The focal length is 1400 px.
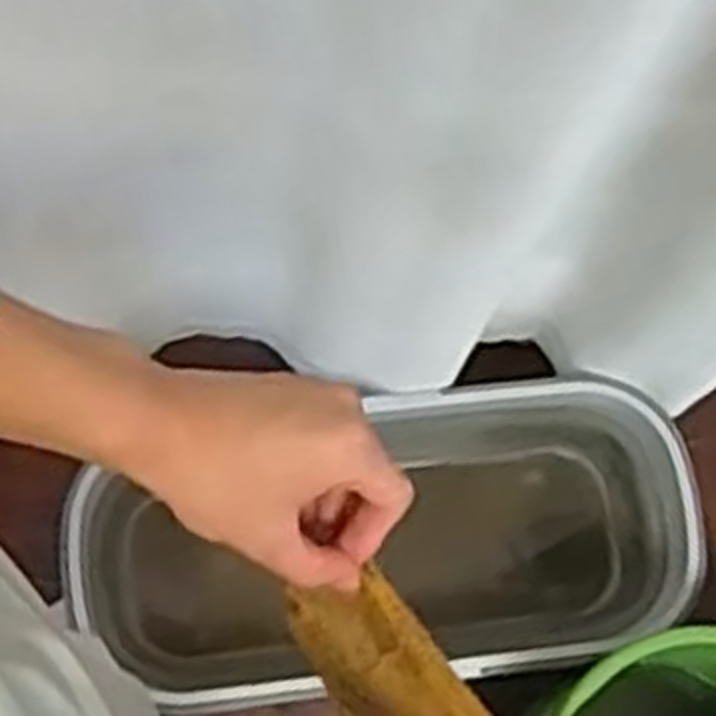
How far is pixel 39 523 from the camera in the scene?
1.243m

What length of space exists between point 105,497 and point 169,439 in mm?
779

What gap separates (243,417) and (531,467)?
0.879 meters

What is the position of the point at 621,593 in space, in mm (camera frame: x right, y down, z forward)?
(242, 216, 1290)

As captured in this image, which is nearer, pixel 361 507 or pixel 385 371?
pixel 361 507

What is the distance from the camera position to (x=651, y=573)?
4.163ft

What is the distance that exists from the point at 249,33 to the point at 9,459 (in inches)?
25.05

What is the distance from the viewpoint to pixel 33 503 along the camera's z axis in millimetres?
1249

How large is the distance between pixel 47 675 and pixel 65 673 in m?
0.013

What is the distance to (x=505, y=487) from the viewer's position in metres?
1.370

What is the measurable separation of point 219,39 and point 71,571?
63.6 cm

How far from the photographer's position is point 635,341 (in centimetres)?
109.7

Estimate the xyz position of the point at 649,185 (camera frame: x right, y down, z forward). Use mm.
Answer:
(191, -114, 925)

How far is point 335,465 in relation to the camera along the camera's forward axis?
0.527 m

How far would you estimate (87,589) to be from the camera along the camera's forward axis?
4.096ft

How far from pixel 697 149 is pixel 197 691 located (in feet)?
2.029

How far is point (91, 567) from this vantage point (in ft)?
4.133

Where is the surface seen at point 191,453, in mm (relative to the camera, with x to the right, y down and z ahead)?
(-61, 35, 513)

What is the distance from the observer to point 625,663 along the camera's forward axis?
1097 mm
